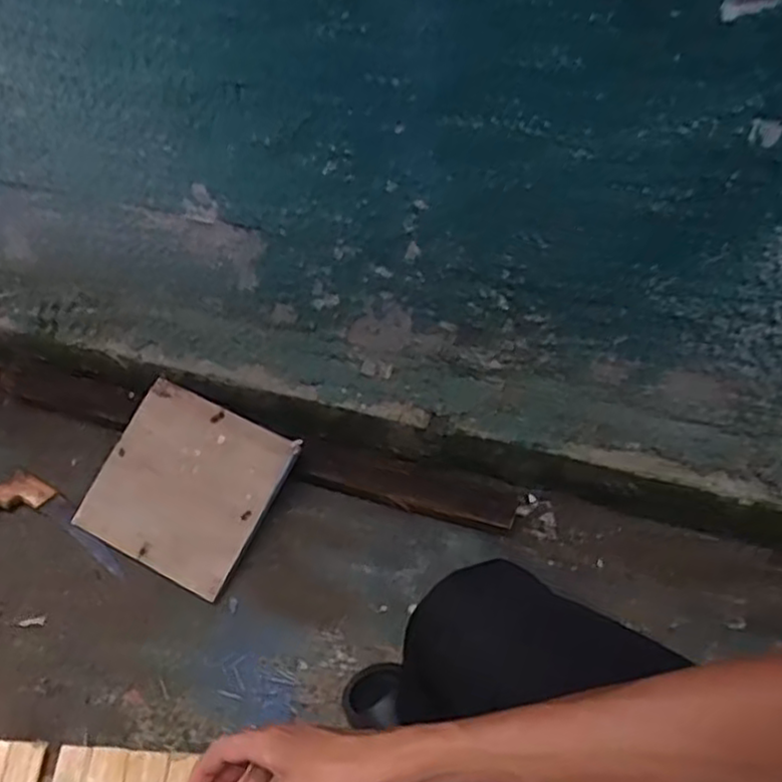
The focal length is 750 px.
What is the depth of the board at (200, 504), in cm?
108.4
